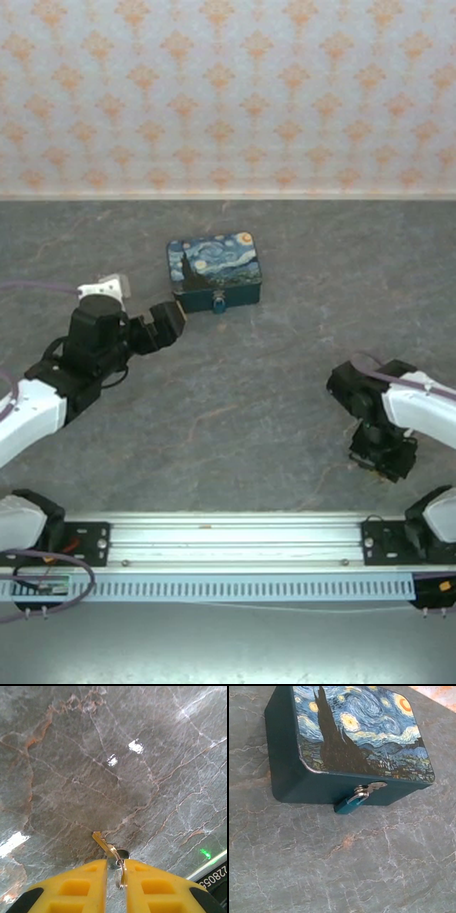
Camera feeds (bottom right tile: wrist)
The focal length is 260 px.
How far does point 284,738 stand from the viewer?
23.1 centimetres

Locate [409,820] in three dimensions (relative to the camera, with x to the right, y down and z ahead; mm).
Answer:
(94, 30, 361)

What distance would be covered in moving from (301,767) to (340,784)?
0.050 m

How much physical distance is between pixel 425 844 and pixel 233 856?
25.5cm

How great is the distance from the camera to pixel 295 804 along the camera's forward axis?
269 millimetres

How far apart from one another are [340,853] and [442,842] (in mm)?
185

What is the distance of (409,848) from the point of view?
1.115ft

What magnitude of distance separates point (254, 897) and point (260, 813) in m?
0.076

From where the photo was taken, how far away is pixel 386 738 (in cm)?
27.4

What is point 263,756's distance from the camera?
0.268 meters

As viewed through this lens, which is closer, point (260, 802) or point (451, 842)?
point (260, 802)

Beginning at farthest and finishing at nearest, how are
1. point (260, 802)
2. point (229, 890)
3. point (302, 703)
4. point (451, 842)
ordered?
point (451, 842)
point (260, 802)
point (302, 703)
point (229, 890)

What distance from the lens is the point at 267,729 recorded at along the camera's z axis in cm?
27.8

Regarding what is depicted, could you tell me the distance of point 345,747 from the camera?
23.4 centimetres

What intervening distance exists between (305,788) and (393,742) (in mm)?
114

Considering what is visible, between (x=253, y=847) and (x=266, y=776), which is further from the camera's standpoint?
(x=266, y=776)

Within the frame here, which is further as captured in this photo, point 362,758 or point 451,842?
point 451,842

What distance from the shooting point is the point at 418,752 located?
0.299 m

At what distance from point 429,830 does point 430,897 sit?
94 mm

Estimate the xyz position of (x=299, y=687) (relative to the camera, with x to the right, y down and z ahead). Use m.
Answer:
(-0.039, -0.103, 0.230)

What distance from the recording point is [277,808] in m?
0.256

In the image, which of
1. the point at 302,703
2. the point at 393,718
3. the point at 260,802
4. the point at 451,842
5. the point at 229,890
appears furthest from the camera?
the point at 451,842

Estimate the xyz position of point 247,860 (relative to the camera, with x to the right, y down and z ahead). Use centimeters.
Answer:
(-8.4, 5.4, 22.0)
